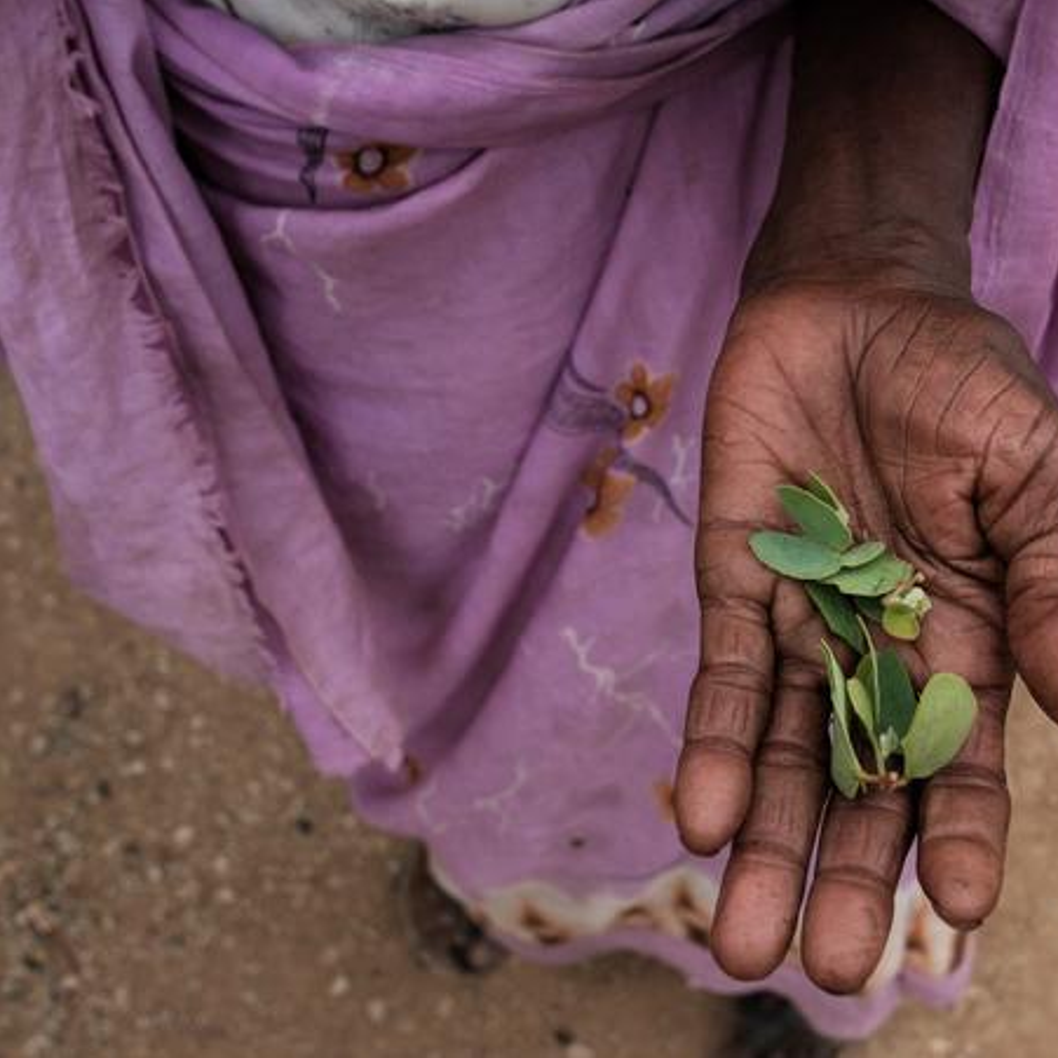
the small leafy sprig located at <880, 672> depth estimate ... 63.3 cm
pixel <195, 130> camera depth ... 67.9 cm
camera-to-pixel <625, 334> distance ... 72.1 cm
pixel <613, 165> depth (from camera) ... 69.7 cm
camera range to pixel <913, 310> ... 63.8 cm
